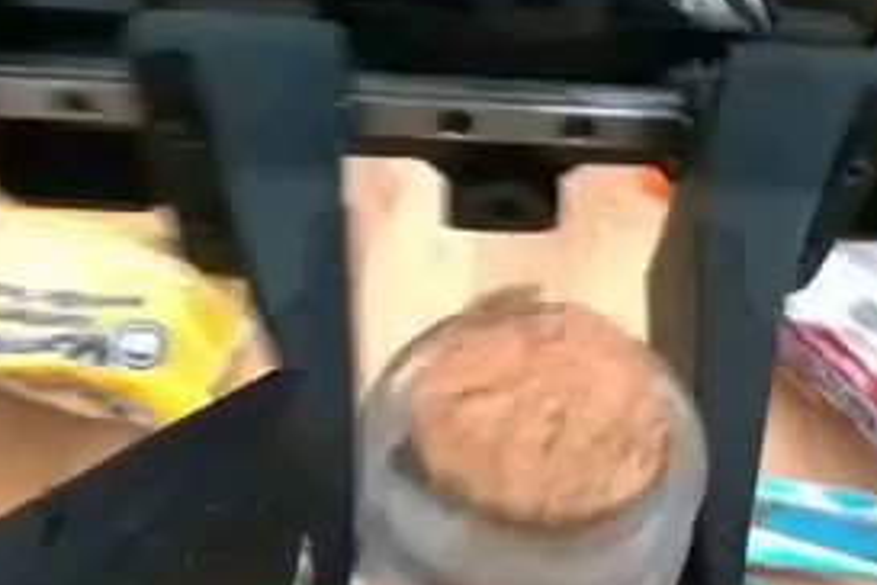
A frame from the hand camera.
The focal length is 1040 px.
For a robot that picked up the cork stopper, which way would it carry it to reach the yellow noodle packet, left or right in the frame?
A: right
B: left
B: left
In this wrist-camera image, is the yellow noodle packet farther from the camera than the cork stopper or closer to it?
A: farther
B: closer
A: farther
In this gripper camera view, is the cork stopper too wide to fit between fingers that open to 0.012m?
A: Yes
B: No
A: Yes
